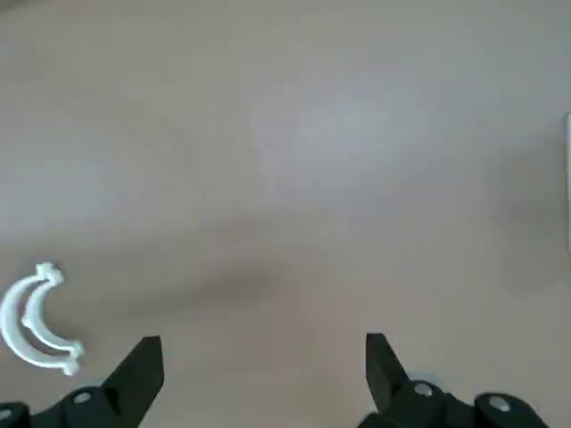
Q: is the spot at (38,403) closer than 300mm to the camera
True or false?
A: False
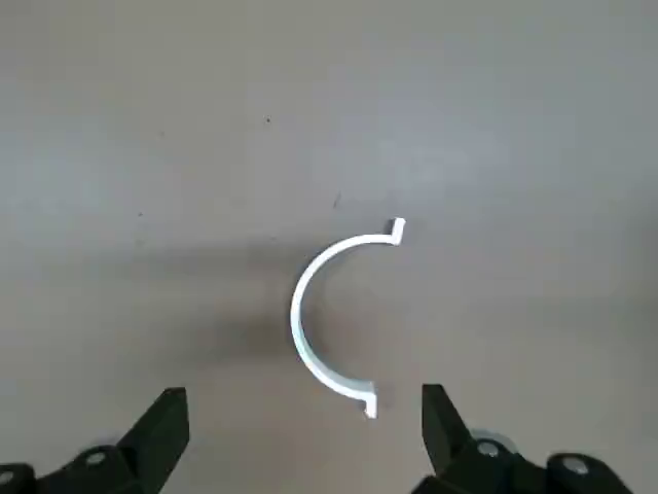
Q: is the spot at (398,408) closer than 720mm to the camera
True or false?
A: True
